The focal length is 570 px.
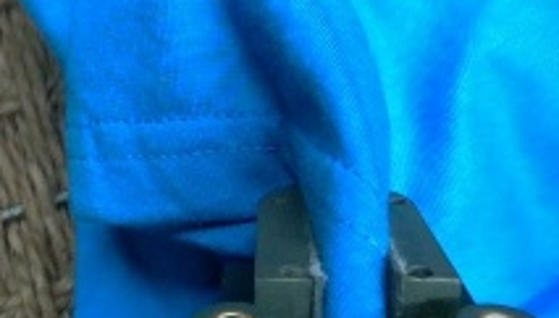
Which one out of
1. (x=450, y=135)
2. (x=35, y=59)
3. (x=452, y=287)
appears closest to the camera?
(x=452, y=287)

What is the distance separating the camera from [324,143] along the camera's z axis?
0.086m

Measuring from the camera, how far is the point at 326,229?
0.083 meters

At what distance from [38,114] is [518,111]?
11.0 centimetres

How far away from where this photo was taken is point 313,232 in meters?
0.085

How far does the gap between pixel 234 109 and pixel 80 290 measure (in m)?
0.047

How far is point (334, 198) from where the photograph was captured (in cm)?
8.4

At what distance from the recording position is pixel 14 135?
0.138 m

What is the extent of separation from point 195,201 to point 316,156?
21 millimetres

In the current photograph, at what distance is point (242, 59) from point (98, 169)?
2.9 centimetres

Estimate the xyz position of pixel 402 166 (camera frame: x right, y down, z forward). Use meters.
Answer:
(0.023, 0.002, 0.107)

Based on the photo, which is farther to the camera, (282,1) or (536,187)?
(536,187)

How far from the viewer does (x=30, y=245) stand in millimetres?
134

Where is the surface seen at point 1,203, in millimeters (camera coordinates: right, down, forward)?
(-66, 11, 134)

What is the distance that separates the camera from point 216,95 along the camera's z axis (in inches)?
3.55

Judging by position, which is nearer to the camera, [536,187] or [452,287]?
[452,287]

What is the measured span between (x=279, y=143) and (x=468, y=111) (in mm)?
40

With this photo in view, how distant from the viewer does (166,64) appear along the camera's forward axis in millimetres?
89

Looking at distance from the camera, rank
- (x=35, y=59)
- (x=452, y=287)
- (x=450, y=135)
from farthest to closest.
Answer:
(x=35, y=59) > (x=450, y=135) > (x=452, y=287)

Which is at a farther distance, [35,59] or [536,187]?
[35,59]

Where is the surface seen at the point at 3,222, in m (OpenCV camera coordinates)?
(-0.065, 0.015, 0.133)

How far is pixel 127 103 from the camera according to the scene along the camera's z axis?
0.294ft
